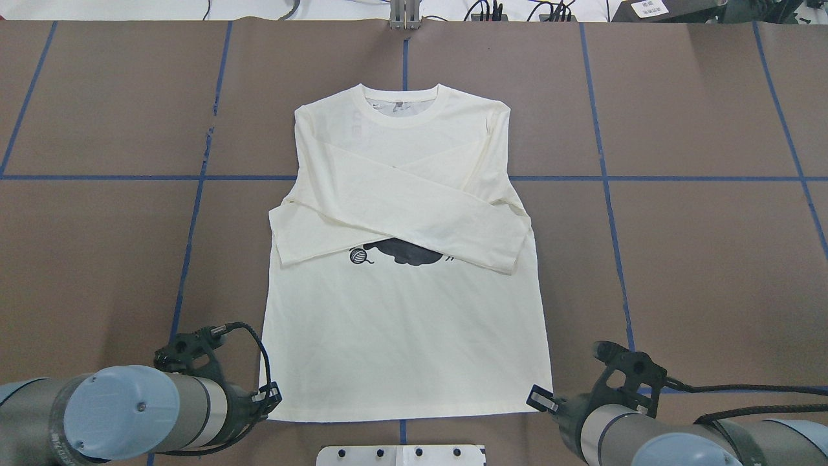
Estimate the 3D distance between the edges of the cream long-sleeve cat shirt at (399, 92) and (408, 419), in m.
0.644
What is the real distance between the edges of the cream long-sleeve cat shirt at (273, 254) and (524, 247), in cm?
46.4
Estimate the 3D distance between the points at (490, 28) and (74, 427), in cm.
102.0
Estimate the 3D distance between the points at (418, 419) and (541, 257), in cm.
36.2
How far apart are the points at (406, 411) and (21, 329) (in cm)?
68.2
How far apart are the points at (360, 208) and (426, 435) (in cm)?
41.7
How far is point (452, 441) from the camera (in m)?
0.732
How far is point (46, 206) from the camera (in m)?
0.865
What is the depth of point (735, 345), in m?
0.792
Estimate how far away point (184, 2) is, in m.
1.202
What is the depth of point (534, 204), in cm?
88.4
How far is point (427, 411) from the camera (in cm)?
74.5
